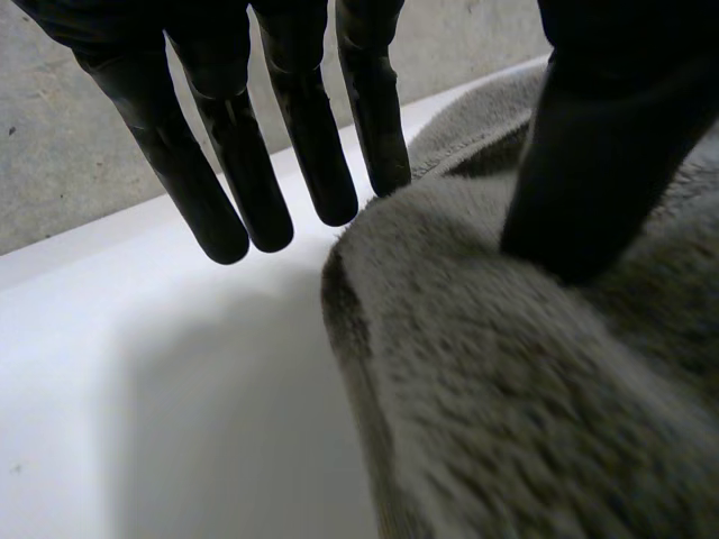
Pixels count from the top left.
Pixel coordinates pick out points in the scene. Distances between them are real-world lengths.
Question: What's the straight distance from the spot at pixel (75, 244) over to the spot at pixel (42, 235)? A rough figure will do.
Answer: 8cm.

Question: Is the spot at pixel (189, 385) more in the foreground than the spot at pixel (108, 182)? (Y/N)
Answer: Y.

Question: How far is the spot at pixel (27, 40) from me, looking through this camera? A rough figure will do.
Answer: 39cm.

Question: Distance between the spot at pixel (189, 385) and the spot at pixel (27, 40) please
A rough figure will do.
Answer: 39cm.

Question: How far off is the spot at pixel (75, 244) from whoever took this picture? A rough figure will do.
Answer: 38cm.

